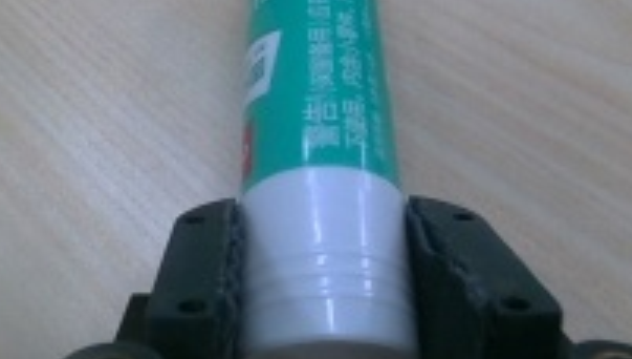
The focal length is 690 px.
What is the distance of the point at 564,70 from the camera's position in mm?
144

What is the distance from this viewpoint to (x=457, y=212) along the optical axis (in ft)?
0.31

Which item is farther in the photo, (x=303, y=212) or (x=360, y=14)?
(x=360, y=14)

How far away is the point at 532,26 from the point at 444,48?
20 millimetres

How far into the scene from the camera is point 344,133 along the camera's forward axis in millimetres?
96

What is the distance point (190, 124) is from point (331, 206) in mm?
54

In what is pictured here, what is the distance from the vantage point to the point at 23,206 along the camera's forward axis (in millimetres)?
123

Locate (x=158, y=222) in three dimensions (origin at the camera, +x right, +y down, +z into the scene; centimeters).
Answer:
(-2.9, 0.8, 12.2)

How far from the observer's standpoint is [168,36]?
0.15m

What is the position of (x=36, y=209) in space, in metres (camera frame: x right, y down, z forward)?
(-0.052, 0.005, 0.122)

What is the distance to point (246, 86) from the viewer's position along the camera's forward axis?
109mm

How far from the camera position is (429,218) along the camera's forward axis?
91mm

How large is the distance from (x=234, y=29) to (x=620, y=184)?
83 mm

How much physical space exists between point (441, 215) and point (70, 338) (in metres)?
0.06

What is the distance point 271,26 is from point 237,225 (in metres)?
0.04

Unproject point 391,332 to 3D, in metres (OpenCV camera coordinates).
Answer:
(0.009, 0.018, 0.082)

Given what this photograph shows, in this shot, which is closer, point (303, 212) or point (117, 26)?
point (303, 212)

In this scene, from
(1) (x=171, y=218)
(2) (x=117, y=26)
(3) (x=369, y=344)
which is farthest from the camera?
(2) (x=117, y=26)

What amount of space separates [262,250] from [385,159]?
22mm

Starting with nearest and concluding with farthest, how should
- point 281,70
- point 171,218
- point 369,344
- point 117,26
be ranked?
point 369,344, point 281,70, point 171,218, point 117,26

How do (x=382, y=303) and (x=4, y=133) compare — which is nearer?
(x=382, y=303)

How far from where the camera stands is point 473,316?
74mm

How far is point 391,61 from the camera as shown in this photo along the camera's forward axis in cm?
14.4
